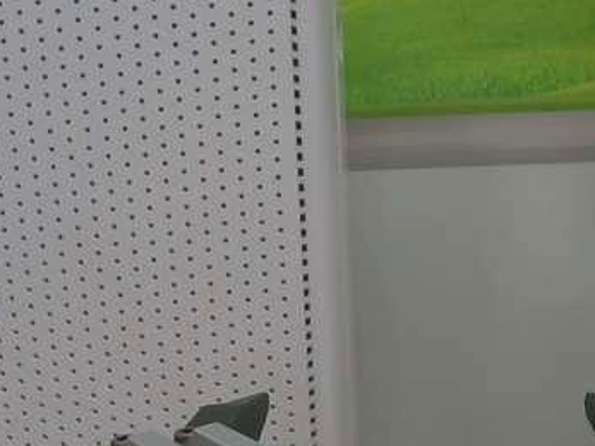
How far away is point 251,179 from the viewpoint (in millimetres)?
630

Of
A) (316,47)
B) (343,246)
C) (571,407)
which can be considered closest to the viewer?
(316,47)

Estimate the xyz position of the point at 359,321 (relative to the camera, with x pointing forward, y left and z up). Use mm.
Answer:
(1161, -108, -172)

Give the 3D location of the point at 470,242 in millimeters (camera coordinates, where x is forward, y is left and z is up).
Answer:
(1123, -295, -34)

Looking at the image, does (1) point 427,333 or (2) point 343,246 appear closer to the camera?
(2) point 343,246

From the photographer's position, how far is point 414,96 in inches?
43.79

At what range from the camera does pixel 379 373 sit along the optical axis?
3.844 ft

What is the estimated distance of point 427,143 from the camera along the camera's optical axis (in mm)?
1117

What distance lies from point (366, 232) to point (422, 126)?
20.2 centimetres

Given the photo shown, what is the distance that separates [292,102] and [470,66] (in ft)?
1.885

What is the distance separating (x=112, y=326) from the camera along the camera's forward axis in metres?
0.663

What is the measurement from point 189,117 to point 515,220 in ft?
2.196

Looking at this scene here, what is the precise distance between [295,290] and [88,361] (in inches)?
8.30

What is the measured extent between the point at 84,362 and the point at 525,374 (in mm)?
767

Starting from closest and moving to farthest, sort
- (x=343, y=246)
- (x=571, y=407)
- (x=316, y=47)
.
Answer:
(x=316, y=47), (x=343, y=246), (x=571, y=407)

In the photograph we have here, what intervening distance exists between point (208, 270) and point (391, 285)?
1.861 ft

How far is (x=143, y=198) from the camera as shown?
0.646 metres

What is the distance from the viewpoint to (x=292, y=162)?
62.3cm

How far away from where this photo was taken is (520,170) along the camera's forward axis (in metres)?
1.098

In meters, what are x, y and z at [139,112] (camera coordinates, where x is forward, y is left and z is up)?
(0.638, 0.140, 0.099)

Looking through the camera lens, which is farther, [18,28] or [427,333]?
[427,333]

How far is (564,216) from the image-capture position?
3.589 ft

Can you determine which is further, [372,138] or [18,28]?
[372,138]
